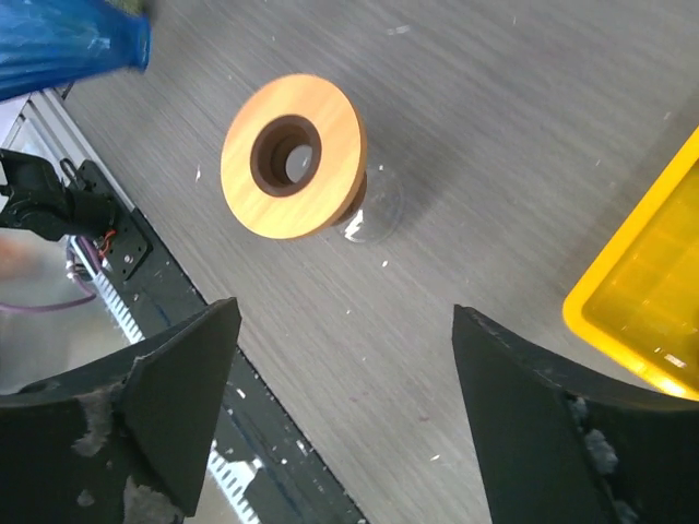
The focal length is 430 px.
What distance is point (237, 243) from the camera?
505 millimetres

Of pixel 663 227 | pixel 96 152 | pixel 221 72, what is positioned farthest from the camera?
pixel 96 152

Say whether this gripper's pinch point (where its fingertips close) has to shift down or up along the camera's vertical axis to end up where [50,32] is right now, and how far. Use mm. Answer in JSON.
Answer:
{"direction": "up", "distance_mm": 135}

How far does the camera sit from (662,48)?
0.337 meters

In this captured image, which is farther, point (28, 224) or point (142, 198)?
point (142, 198)

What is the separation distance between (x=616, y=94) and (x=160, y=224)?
52.6cm

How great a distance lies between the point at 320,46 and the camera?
476 millimetres

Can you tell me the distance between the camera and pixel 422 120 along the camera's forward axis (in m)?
0.419

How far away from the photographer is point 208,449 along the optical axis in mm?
121

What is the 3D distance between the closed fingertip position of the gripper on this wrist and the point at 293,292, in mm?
324

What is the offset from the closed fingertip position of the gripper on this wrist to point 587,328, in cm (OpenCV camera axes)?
(16.5, 2.8, 14.3)

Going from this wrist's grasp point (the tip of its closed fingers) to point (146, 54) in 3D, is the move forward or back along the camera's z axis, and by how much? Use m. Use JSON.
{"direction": "forward", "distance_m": 0.099}

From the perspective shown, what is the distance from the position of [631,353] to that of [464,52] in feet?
0.980

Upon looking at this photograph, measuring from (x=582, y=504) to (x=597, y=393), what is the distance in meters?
0.019

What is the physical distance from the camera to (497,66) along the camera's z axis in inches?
15.42

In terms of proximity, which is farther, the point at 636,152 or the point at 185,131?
the point at 185,131

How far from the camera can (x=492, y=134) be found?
1.278 feet

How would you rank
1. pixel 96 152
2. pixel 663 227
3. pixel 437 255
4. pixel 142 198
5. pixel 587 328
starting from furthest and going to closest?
1. pixel 96 152
2. pixel 142 198
3. pixel 437 255
4. pixel 663 227
5. pixel 587 328

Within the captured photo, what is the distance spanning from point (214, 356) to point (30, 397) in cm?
6.1

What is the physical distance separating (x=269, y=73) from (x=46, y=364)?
1.786 feet

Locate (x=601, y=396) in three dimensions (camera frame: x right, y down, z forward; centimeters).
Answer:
(4.1, 2.2, 6.9)

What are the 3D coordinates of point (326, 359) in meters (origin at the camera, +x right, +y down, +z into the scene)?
(-0.026, 0.102, 0.445)

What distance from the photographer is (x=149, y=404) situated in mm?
85

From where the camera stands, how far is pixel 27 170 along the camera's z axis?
1.586ft

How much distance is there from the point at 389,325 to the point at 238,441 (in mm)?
225

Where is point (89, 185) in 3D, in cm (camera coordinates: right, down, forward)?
(-38.2, -11.2, 61.7)
